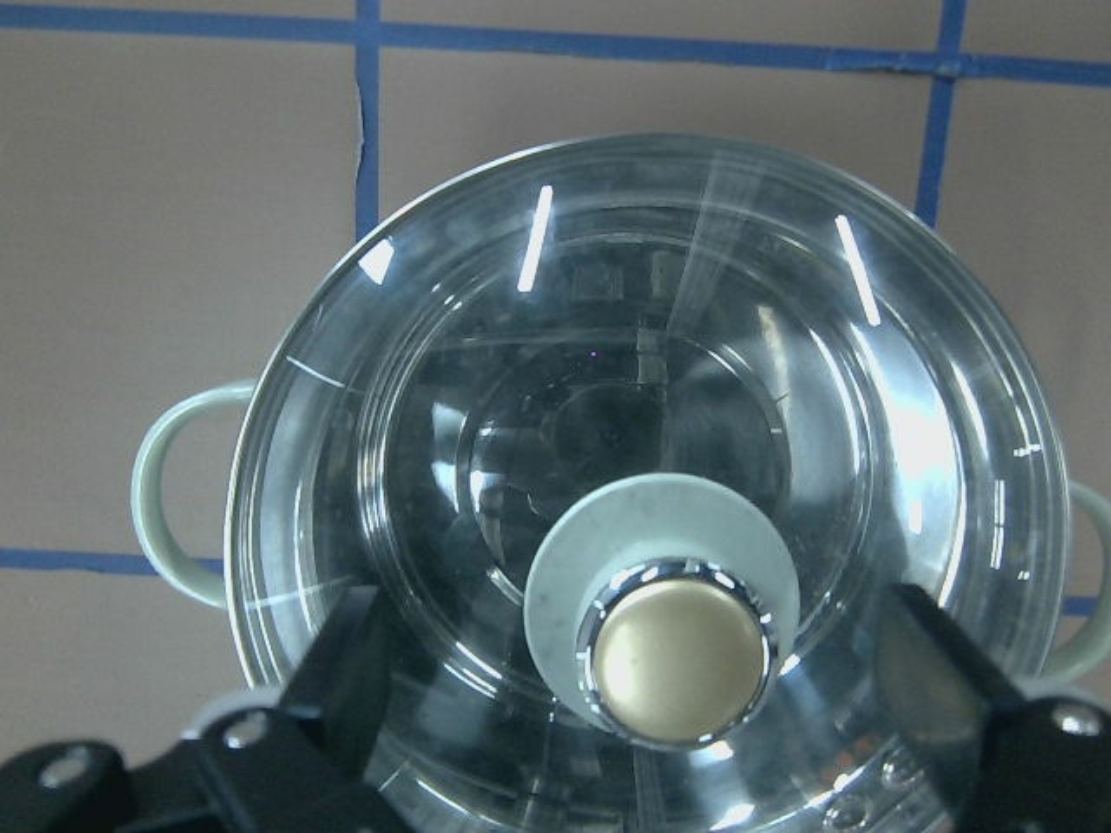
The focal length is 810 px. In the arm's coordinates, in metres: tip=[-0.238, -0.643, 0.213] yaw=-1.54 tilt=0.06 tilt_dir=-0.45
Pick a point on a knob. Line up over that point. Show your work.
Knob: pixel (676, 649)
Spot straight below the gripper: (620, 573)
Error right in the image ≈ 0.012 m
Error up in the image ≈ -0.015 m
Image right, in the arm's axes = (cos(yaw), sin(yaw)) = (cos(-1.54), sin(-1.54)) = (0.031, -1.000)
Image up, in the arm's axes = (-sin(yaw), cos(yaw)) = (1.000, 0.031)
Move = error right * image right + error up * image up = 0.012 * (0.031, -1.000) + (-0.015) * (1.000, 0.031) = (-0.015, -0.012) m
Goal = tip + move = (-0.238, -0.643) + (-0.015, -0.012) = (-0.253, -0.655) m
Length of the move = sqrt((-0.015)^2 + (-0.012)^2) = 0.019 m
Lined up to begin with (within 0.02 m)? 0.019 < 0.02, so yes
